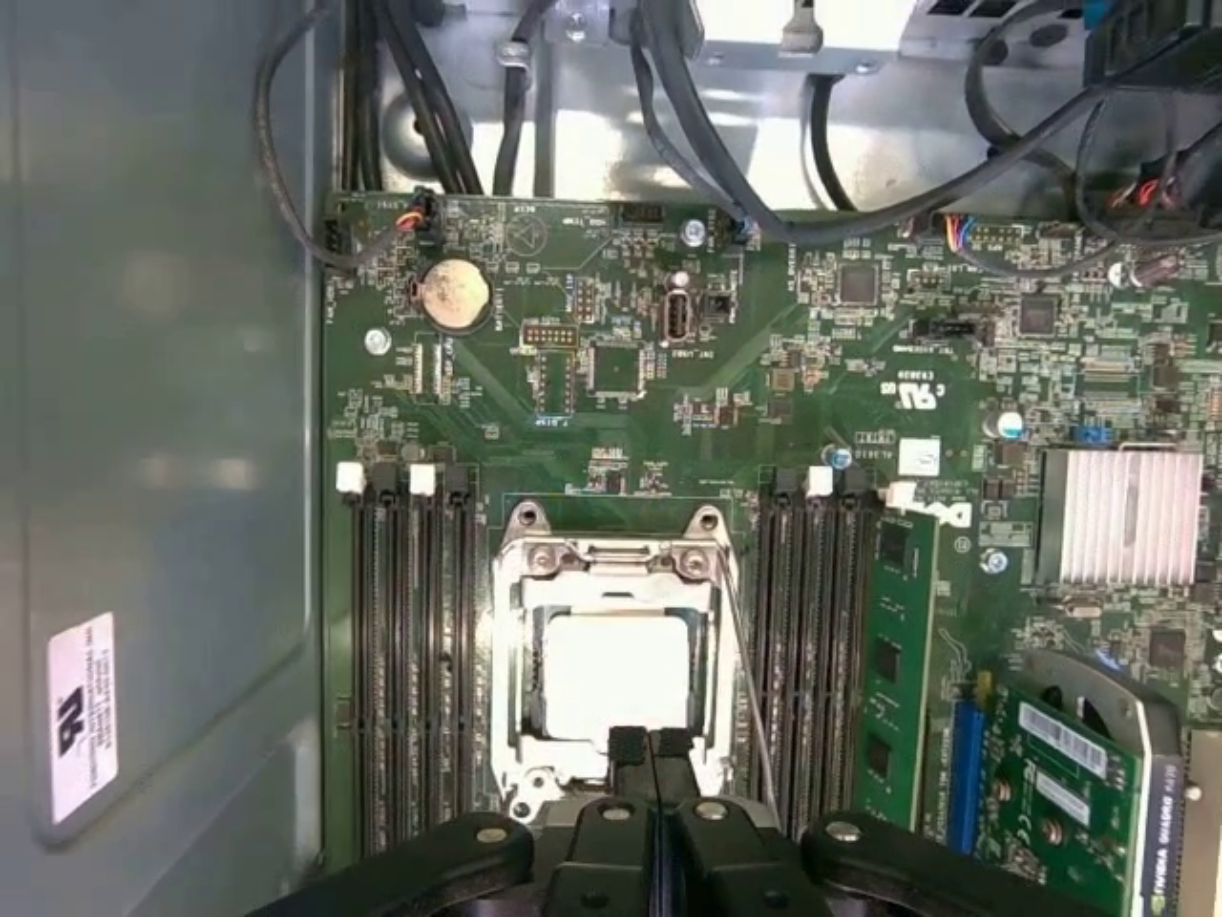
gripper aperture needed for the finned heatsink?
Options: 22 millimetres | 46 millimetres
46 millimetres
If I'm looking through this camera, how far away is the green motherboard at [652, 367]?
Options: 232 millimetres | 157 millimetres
232 millimetres
